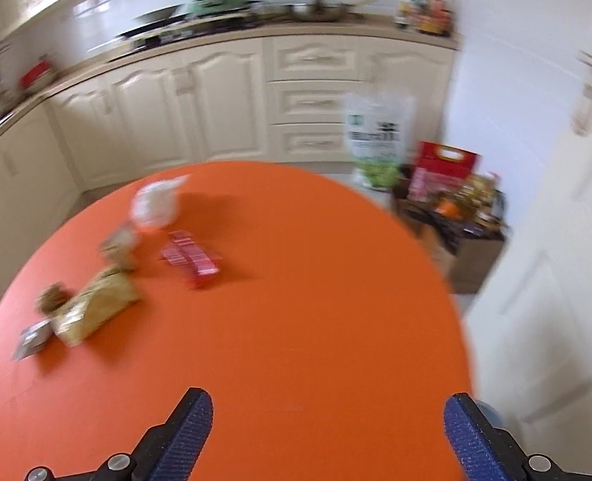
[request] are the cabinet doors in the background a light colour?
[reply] Yes, they're cream.
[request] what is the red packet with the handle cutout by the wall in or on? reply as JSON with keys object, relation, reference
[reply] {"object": "red packet with handle cutout", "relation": "in", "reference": "cardboard box"}
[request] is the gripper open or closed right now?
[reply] Open.
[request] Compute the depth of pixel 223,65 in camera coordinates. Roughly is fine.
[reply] approx. 140 cm
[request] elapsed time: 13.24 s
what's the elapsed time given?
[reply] The elapsed time is 13.24 s.
